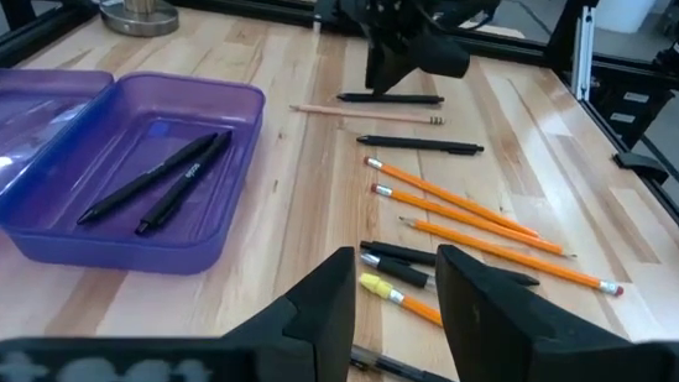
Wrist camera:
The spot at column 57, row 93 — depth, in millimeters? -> That's 409 mm.
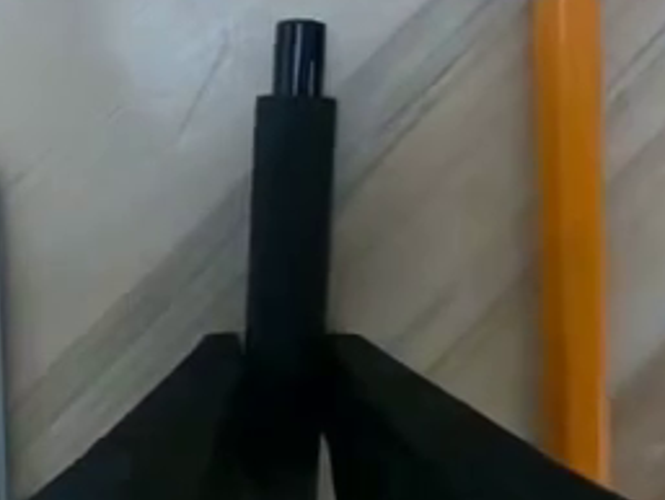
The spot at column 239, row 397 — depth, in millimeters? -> That's 95 mm.
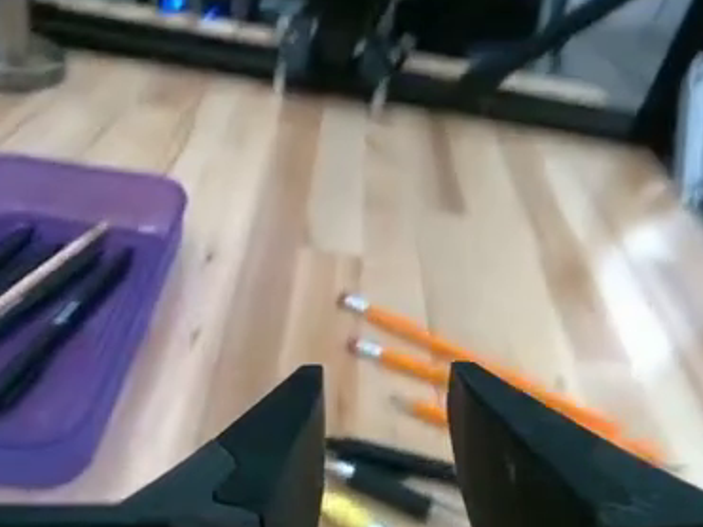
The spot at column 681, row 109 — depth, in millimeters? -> That's 641 mm.
